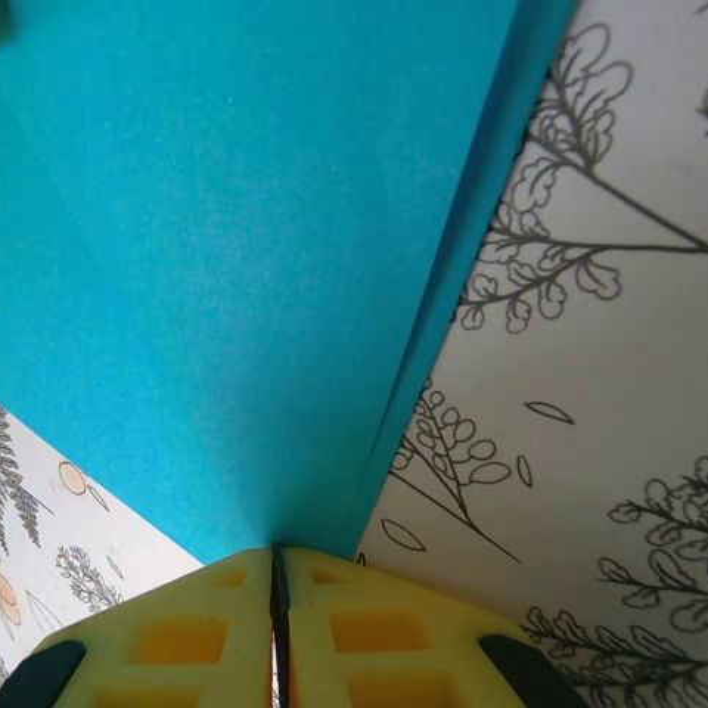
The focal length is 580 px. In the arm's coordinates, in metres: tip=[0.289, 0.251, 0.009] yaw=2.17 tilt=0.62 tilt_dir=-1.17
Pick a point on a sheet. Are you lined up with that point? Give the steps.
Sheet: pixel (241, 251)
Where the gripper would land if lowered vertically: (283, 571)
Gap right in the image ≈ -0.003 m
Gap up in the image ≈ 0.052 m
Image right, in the arm's axes = (cos(yaw), sin(yaw)) = (cos(2.17), sin(2.17)) = (-0.564, 0.826)
Image up, in the arm's axes = (-sin(yaw), cos(yaw)) = (-0.826, -0.564)
Move = gap right * image right + gap up * image up = -0.003 * (-0.564, 0.826) + 0.052 * (-0.826, -0.564) = (-0.041, -0.032) m
New position = tip + move = (0.289, 0.251) + (-0.041, -0.032) = (0.248, 0.219) m
Length of the move = sqrt((-0.041)^2 + (-0.032)^2) = 0.052 m
Lined up (within 0.02 m)? 0.052 >= 0.02, so no
